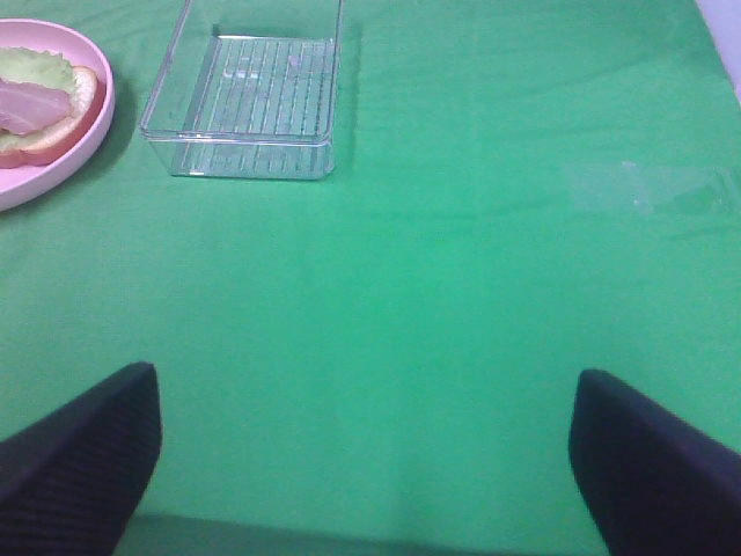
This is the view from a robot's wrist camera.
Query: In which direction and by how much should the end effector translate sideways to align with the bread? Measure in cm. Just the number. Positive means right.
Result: -23.0
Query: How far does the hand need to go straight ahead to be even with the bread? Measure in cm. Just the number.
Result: 32.2
